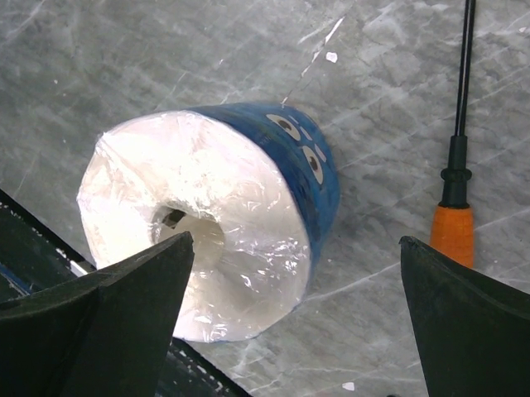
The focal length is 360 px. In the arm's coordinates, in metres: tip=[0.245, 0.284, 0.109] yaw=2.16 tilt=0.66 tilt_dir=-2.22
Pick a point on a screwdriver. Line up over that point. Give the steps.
Screwdriver: at (453, 222)
Spot straight below the gripper: (293, 241)
Offset right in the picture ≈ 0.073 m
Offset up in the picture ≈ -0.011 m, after correcting for the viewing angle (in raw pixels, the point is above the landing spot)
Picture right, in the arm's axes = (cos(yaw), sin(yaw)) = (cos(2.16), sin(2.16)) = (-0.556, 0.831)
Picture up, in the arm's axes = (-sin(yaw), cos(yaw)) = (-0.831, -0.556)
Move = offset right * picture right + offset up * picture up = 0.073 * (-0.556, 0.831) + (-0.011) * (-0.831, -0.556) = (-0.031, 0.067) m
New position = tip + move = (0.245, 0.284) + (-0.031, 0.067) = (0.214, 0.351) m
Length of the move = sqrt((-0.031)^2 + 0.067^2) = 0.074 m
Lined up before the move (within 0.02 m)? 0.074 >= 0.02, so no
